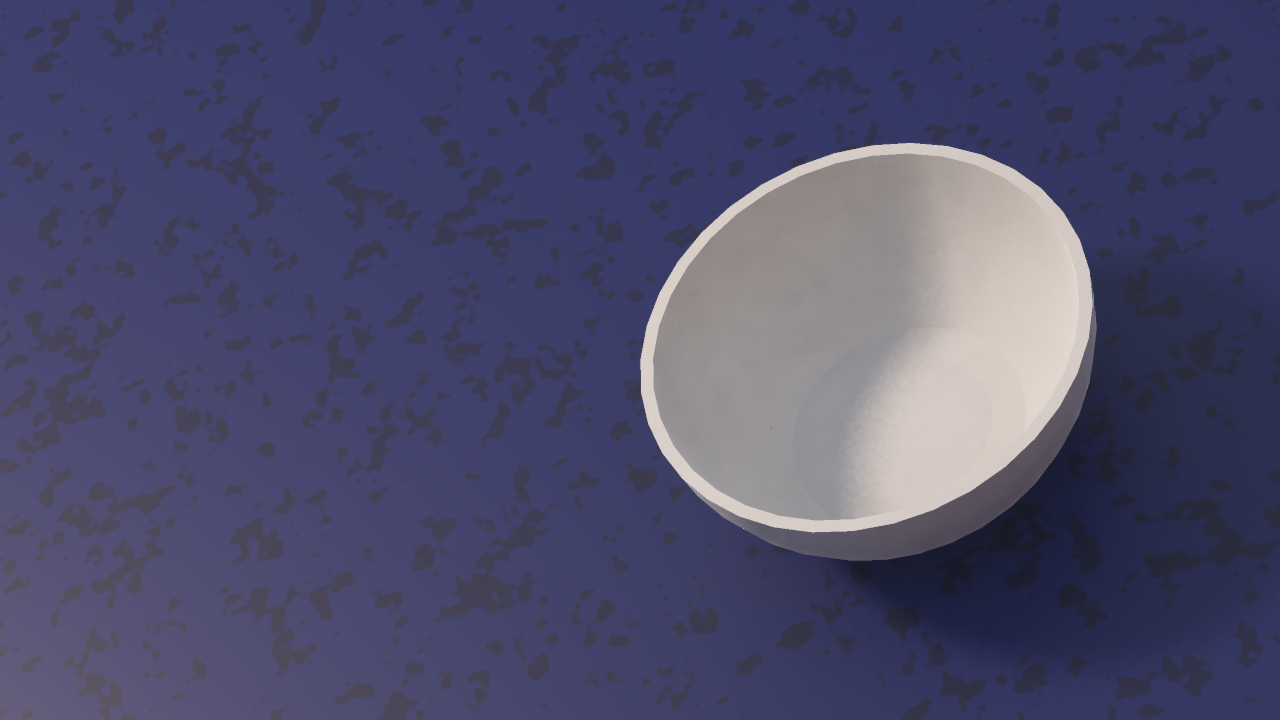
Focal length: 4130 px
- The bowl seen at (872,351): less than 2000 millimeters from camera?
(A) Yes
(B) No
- (A) Yes
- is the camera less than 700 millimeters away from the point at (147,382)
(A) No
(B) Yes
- (A) No
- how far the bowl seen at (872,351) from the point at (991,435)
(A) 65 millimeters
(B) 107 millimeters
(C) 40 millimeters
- (C) 40 millimeters
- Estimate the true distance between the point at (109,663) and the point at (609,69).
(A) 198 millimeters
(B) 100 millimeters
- (A) 198 millimeters
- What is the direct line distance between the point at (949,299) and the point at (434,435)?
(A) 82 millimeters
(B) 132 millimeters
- (B) 132 millimeters
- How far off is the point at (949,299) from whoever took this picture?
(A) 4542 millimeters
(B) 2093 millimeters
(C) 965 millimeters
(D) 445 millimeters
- (C) 965 millimeters
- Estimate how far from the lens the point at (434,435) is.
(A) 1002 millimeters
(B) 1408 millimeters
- (A) 1002 millimeters
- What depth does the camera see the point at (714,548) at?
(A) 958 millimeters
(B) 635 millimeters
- (A) 958 millimeters
